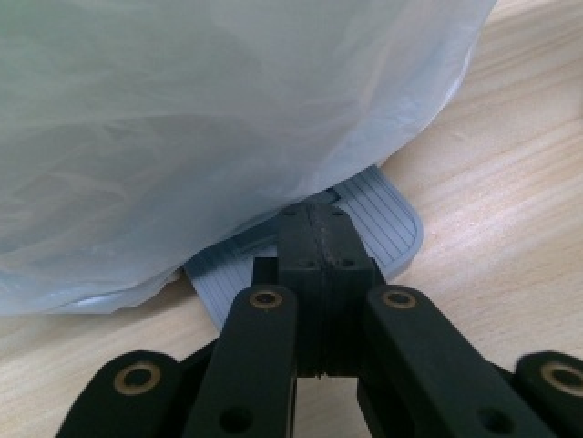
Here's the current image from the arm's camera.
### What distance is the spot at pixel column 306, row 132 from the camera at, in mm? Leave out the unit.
91

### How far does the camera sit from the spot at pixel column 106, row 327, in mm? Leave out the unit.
123

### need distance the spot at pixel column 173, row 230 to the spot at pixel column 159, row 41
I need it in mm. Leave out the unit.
47

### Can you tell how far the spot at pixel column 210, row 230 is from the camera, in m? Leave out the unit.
0.102

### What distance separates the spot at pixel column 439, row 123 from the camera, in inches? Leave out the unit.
6.2

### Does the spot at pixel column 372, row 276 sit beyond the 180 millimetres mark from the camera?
Nope.

